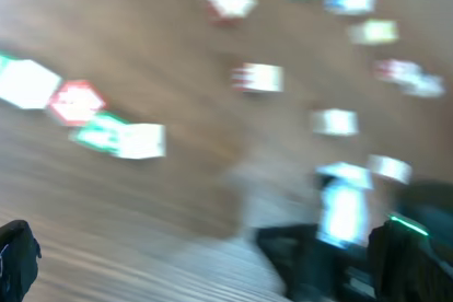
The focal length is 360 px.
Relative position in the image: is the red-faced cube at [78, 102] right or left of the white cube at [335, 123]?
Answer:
Left.
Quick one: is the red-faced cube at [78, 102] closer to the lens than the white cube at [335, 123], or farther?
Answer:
Closer.
